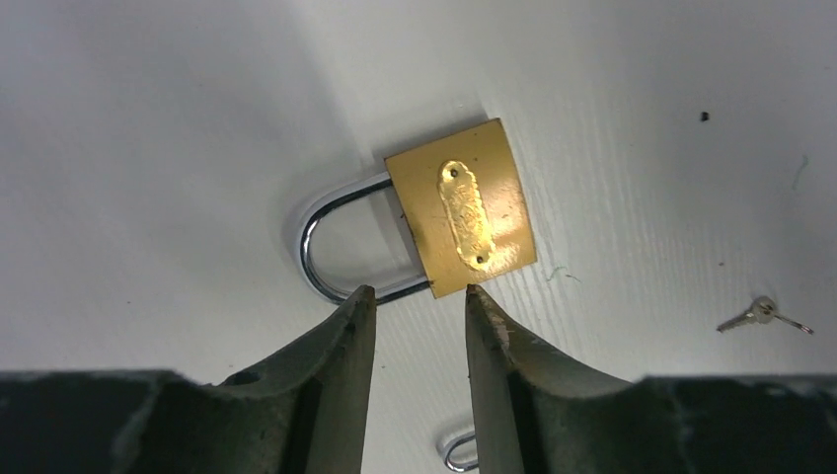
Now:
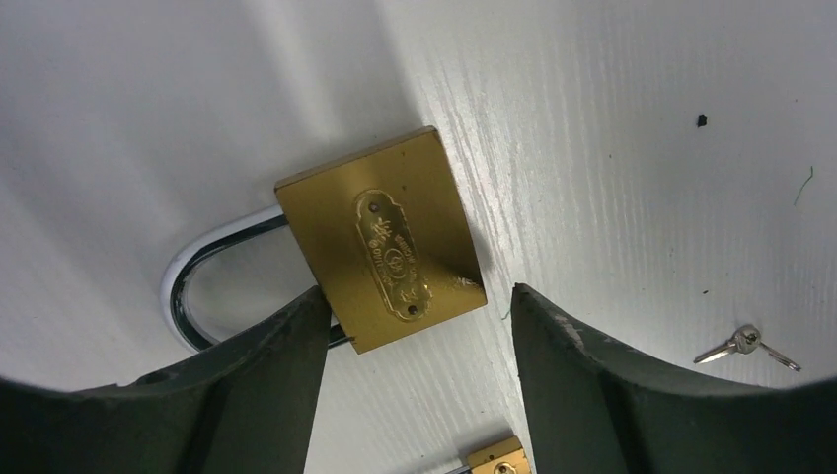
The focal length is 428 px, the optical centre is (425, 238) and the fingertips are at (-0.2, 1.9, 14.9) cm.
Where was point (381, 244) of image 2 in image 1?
[458, 203]
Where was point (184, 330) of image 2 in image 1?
[310, 276]
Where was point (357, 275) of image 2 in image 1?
[439, 227]
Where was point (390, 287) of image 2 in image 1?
[463, 238]
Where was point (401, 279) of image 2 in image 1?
[471, 232]
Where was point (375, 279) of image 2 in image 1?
[452, 231]
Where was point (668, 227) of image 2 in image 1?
[683, 206]
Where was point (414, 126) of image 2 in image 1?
[481, 119]
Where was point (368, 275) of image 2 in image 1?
[447, 227]
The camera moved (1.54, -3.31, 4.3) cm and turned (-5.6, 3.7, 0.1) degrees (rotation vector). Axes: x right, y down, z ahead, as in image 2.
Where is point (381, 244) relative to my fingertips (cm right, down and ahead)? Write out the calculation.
Same point in image 1: (458, 203)
Lens distortion: small
Corrected for the turn = (458, 203) rotated by (5.6, -3.7, -0.1) degrees = (430, 161)
Disparity in y = 161 − 244 = -83 px
Pixels from centre = 161 − 238 = -77 px
Depth = (focal length × move down − pixels from centre × move ahead) ÷ disparity = (428 × (-3.31) − (-77) × 4.3) ÷ (-83) = (-1416.68 − (-331.1)) ÷ (-83) = -1085.58 ÷ (-83) = 13.1 cm
Right of the camera = (x − centre x) × depth ÷ focal length = (381 − 425) × 13.1 ÷ 428 = -1.3 cm
Down from the camera = (y − centre y) × depth ÷ focal length = (244 − 238) × 13.1 ÷ 428 = 0.2 cm
Offset = (right, down, depth) − fingertips = (-1.3, 0.2, 13.1) − (-0.2, 1.9, 14.9) = (-1.1, -1.7, -1.8) cm
Between the fingers? no
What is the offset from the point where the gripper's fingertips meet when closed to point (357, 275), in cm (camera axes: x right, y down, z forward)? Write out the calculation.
Same point in image 1: (439, 227)
Lens distortion: small
Corrected for the turn = (439, 227) rotated by (5.6, -3.7, -0.1) degrees = (411, 185)
Disparity in y = 185 − 275 = -90 px
Pixels from centre = 185 − 238 = -53 px
Depth = (focal length × move down − pixels from centre × move ahead) ÷ disparity = (428 × (-3.31) − (-53) × 4.3) ÷ (-90) = (-1416.68 − (-227.9)) ÷ (-90) = -1188.78 ÷ (-90) = 13.2 cm
Right of the camera = (x − centre x) × depth ÷ focal length = (357 − 425) × 13.2 ÷ 428 = -2.1 cm
Down from the camera = (y − centre y) × depth ÷ focal length = (275 − 238) × 13.2 ÷ 428 = 1.1 cm
Offset = (right, down, depth) − fingertips = (-2.1, 1.1, 13.2) − (-0.2, 1.9, 14.9) = (-1.9, -0.8, -1.7) cm
Between the fingers? maybe
